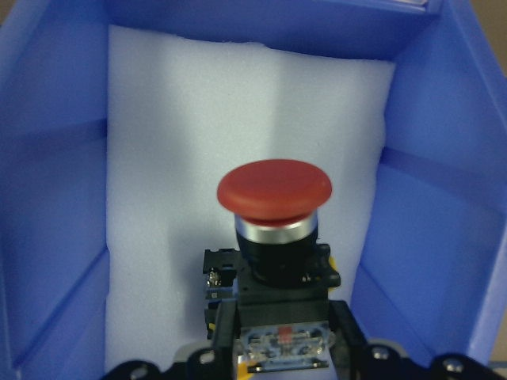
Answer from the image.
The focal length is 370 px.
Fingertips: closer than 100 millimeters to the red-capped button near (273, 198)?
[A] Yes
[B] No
[A]
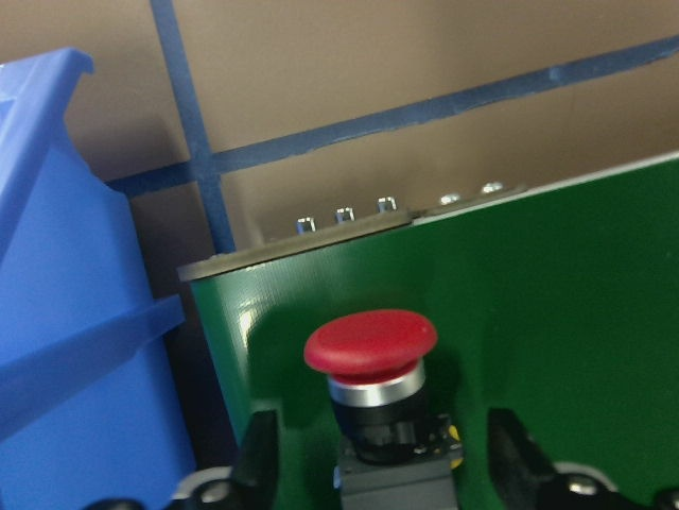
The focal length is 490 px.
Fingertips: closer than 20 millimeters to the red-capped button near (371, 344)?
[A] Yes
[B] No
[B]
